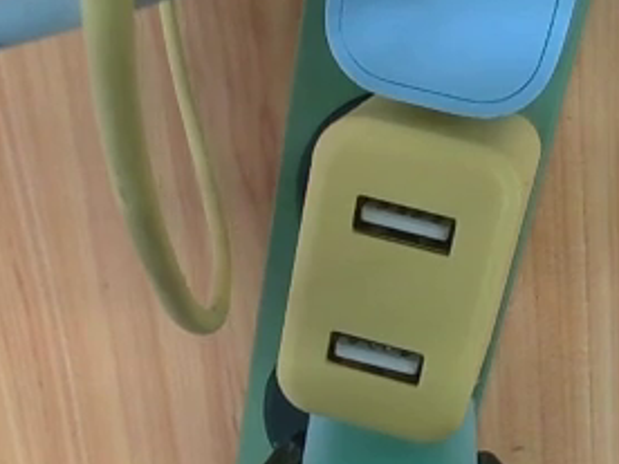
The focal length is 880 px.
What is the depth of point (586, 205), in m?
0.173
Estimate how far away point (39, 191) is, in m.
0.211
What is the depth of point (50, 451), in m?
0.239
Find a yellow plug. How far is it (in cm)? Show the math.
Position in the image: (416, 200)
Edges: (356, 423), (437, 116)
Span in pixels = √((437 − 356)² + (423 − 116)²) = 318 px
Real span ≈ 3.9 cm
Distance = focal length × real span ÷ span in pixels = 880 × 3.9 ÷ 318 = 10.8 cm
